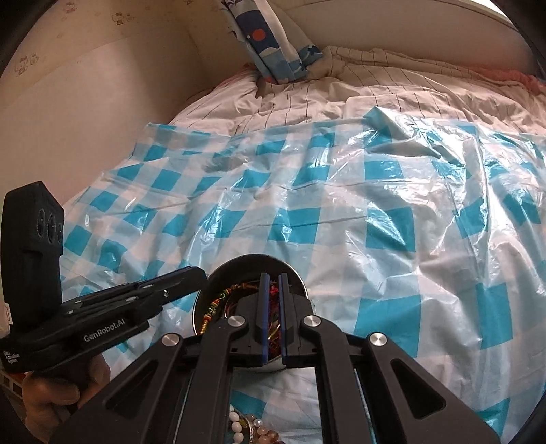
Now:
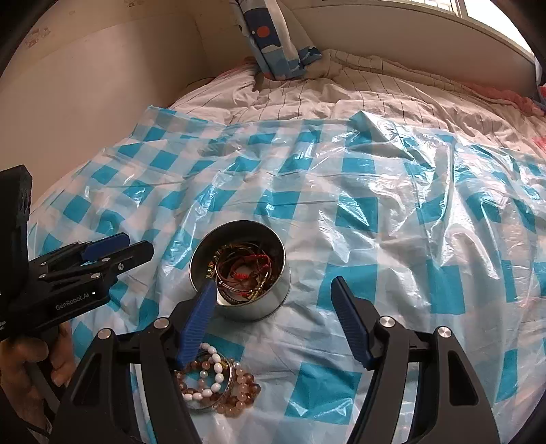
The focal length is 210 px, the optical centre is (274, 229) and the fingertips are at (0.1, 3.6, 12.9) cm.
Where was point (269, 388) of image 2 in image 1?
out of view
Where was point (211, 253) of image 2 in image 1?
[219, 294]
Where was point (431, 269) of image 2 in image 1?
[481, 295]
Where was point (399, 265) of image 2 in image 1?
[444, 292]
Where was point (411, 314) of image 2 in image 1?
[460, 353]
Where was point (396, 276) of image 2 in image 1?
[442, 307]
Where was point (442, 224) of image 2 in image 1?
[487, 235]
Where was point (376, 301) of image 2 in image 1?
[420, 341]
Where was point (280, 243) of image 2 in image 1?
[298, 277]
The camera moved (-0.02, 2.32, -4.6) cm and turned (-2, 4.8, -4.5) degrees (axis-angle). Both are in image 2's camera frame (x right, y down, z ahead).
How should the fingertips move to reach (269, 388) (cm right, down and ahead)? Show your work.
Match in image 1: out of view, so can't triangulate
Depth ≈ 14.8 cm
Right of the camera ≈ -0.4 cm
Down from the camera ≈ 14.2 cm
Offset = (right, down, depth) − fingertips = (-0.4, 14.2, 14.8) − (0.1, 3.6, 12.9) = (-0.5, 10.6, 1.9) cm
Between the fingers? no
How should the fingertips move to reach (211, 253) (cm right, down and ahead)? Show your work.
Match in image 1: (219, 294)
Lens distortion: too large to triangulate
Depth ≈ 22.9 cm
Right of the camera ≈ -7.1 cm
Down from the camera ≈ 2.7 cm
Offset = (right, down, depth) − fingertips = (-7.1, 2.7, 22.9) − (0.1, 3.6, 12.9) = (-7.2, -0.9, 10.0) cm
Between the fingers? no
